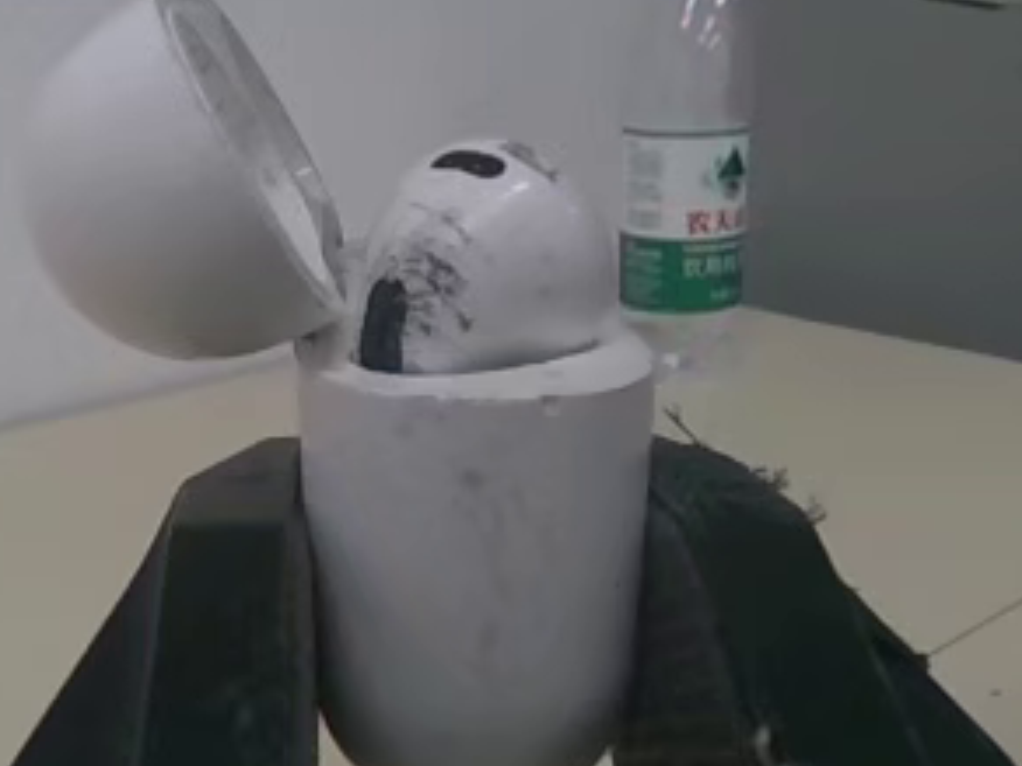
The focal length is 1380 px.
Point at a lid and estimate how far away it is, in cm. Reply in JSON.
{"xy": [176, 180], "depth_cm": 7.4}
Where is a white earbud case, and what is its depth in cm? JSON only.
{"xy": [474, 575], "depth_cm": 7.5}
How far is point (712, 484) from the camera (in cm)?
8.0
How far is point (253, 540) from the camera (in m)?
0.078
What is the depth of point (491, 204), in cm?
7.8
